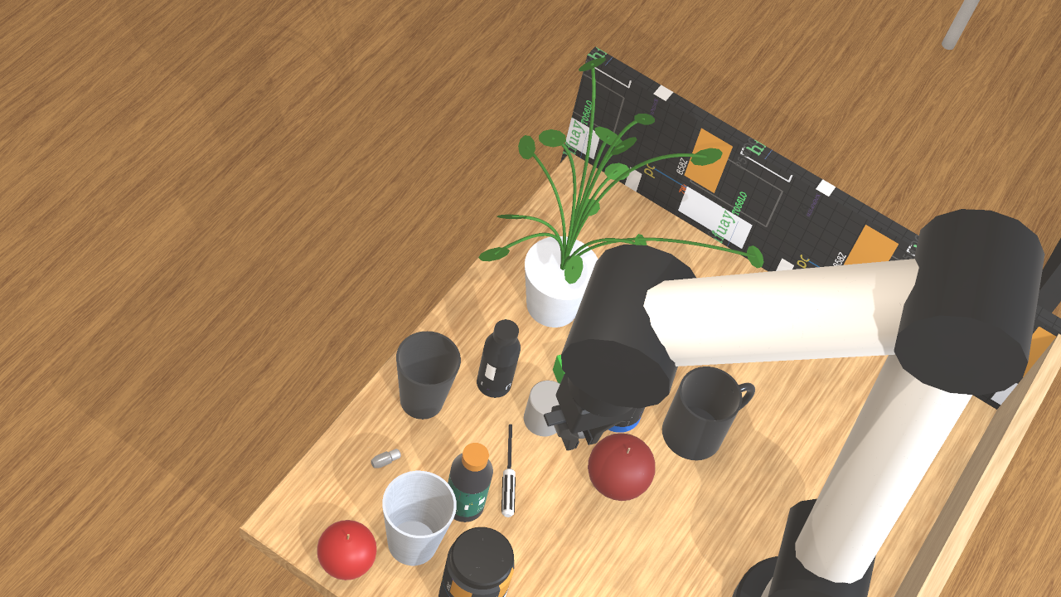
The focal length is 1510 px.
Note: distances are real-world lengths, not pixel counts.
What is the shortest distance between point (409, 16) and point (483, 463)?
61.87 inches

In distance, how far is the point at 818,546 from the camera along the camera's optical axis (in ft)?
5.123

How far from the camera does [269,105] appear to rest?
2886mm

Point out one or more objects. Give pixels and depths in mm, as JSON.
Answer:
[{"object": "bottle", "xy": [471, 481], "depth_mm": 1719}, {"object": "plug", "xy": [385, 458], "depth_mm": 1814}]

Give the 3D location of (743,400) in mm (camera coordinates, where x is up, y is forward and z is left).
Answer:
(-128, 1898, -268)

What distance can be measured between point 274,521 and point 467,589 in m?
0.273

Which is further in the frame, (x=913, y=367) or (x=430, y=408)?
(x=430, y=408)

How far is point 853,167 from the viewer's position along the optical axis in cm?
300.7

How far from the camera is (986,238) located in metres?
1.209

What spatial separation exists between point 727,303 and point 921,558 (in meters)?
0.640

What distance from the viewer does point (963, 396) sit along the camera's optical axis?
1290 mm

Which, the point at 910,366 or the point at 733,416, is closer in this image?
the point at 910,366

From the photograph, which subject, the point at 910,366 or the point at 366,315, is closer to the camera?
the point at 910,366

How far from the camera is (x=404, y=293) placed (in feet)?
8.839

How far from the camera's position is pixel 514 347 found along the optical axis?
182.0 cm

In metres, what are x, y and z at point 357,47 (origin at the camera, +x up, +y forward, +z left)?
(0.500, 2.999, 0.344)

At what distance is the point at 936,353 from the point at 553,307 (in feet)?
2.498

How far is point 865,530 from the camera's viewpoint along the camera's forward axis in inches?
58.75
